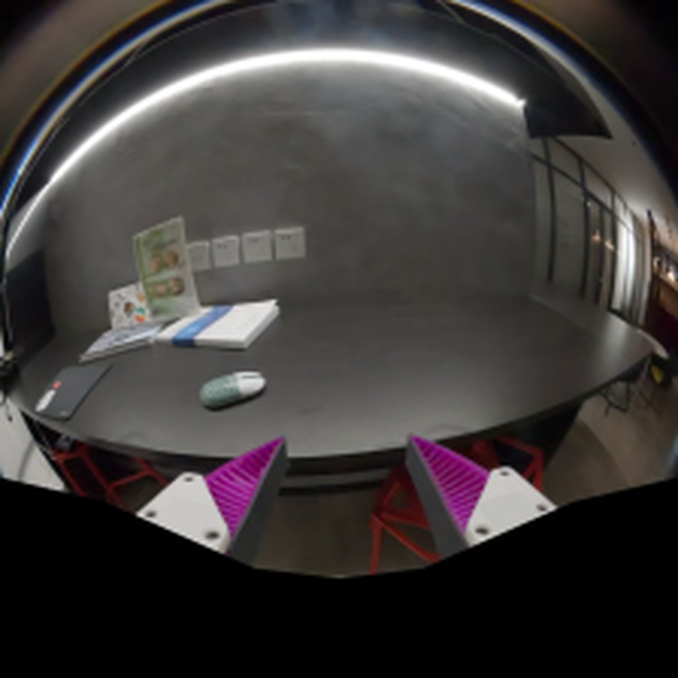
| measured depth of the surface at 143,180 | 587 mm. |
| dark counter position in the image | 425,358 |
| lens-to-surface at 431,440 distance | 303 mm. |
| pixel of the mouse | 234,388 |
| book pixel | 219,325 |
